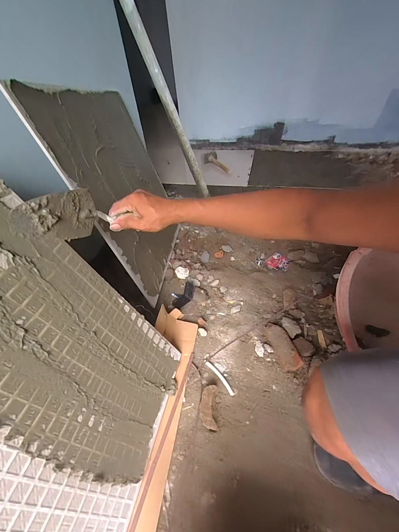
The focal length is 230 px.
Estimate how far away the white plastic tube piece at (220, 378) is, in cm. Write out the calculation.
Endpoints: (206, 360), (234, 395)
Real span ≈ 11.8 cm
Span in the image = √((234 − 206)² + (395 − 360)²) = 45 px
Depth = focal length × real span / span in the image = 230 × 11.8 / 45 = 60.3 cm
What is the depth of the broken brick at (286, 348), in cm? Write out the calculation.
Endpoints: (268, 323), (295, 371)
Real span ≈ 15.1 cm
Span in the image = √((295 − 268)² + (371 − 323)²) = 55 px
Depth = focal length × real span / span in the image = 230 × 15.1 / 55 = 63.1 cm
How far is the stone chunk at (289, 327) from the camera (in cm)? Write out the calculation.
Endpoints: (283, 317), (297, 335)
Real span ≈ 6.8 cm
Span in the image = √((297 − 283)² + (335 − 317)²) = 23 px
Depth = focal length × real span / span in the image = 230 × 6.8 / 23 = 68.0 cm
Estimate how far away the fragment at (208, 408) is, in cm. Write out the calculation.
Endpoints: (209, 385), (209, 430)
Real span ≈ 10.7 cm
Span in the image = 430 − 385 = 45 px
Depth = focal length × real span / span in the image = 230 × 10.7 / 45 = 54.7 cm
